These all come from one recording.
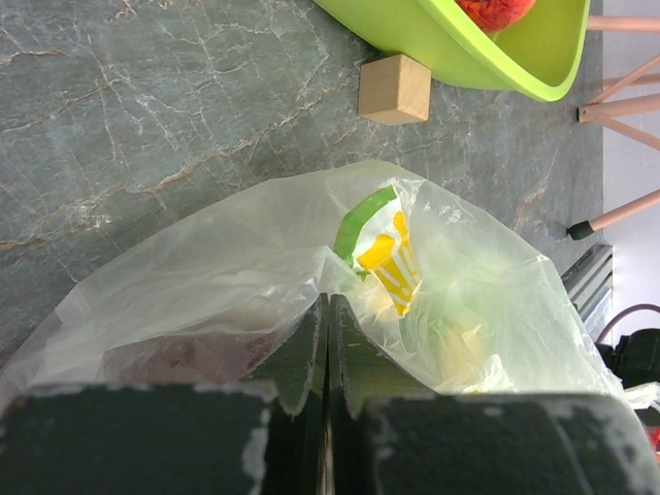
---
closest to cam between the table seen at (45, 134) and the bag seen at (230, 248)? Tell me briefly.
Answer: The nearer one is the table.
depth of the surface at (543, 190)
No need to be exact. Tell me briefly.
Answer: Depth: 479 mm.
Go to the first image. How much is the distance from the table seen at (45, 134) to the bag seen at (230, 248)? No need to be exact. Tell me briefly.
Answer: 76 mm
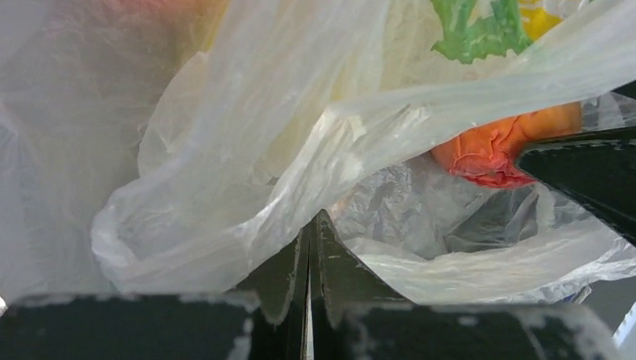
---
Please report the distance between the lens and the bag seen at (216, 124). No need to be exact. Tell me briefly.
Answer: I'd say 137 mm.
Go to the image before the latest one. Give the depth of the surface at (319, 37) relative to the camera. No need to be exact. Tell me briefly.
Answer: The camera is 237 mm from the surface at (319, 37).
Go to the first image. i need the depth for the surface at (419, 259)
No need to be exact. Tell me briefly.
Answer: The surface at (419, 259) sits about 184 mm away.
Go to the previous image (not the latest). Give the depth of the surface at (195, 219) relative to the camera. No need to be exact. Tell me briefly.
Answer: 193 mm.
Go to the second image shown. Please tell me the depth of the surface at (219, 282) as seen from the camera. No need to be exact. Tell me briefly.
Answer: 139 mm or so.
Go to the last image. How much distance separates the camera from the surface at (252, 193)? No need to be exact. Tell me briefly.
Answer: Estimated at 141 mm.
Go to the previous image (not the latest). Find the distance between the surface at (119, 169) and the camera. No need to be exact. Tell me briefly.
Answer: Maybe 171 mm.
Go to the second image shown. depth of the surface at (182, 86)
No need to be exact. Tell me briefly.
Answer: The depth is 148 mm.
